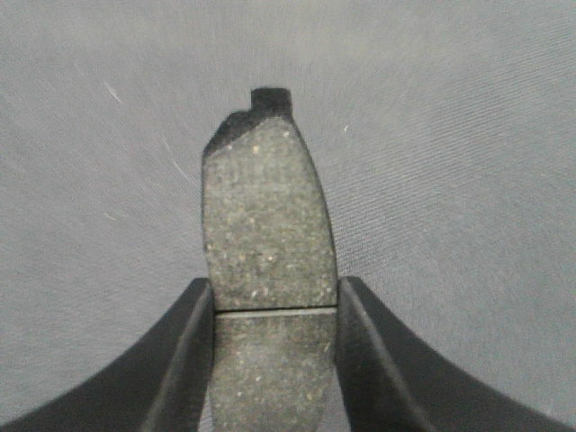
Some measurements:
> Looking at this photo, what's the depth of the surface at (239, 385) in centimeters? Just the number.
12.7
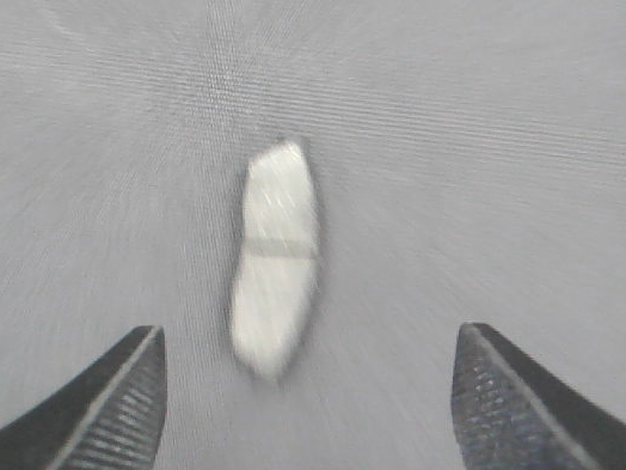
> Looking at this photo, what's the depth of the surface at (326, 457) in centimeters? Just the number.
27.6
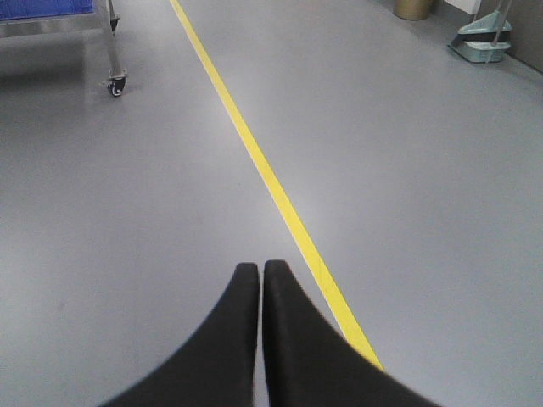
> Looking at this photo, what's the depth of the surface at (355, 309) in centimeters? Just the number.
121.7
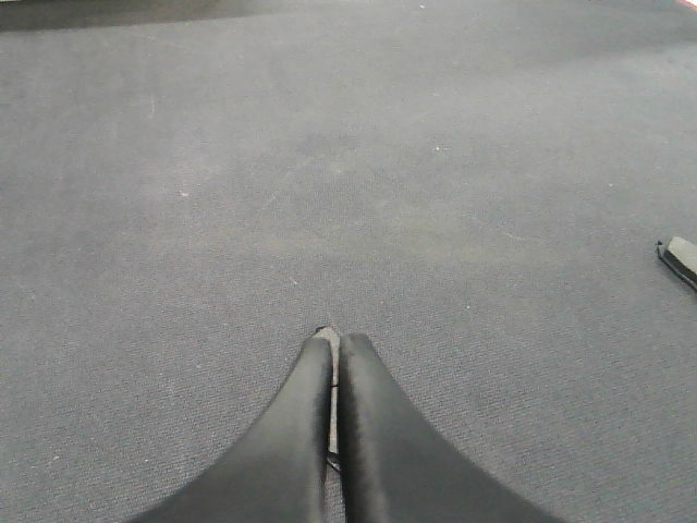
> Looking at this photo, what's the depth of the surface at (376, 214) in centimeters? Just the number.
51.0
